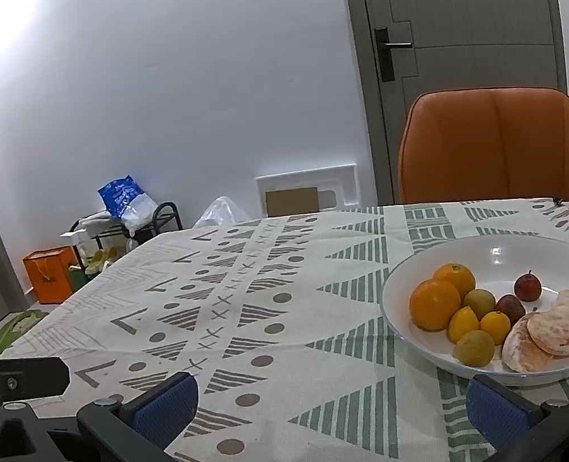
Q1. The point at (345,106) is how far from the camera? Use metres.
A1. 1.75 meters

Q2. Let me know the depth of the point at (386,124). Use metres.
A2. 1.73 meters

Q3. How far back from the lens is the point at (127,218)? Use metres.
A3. 1.96 meters

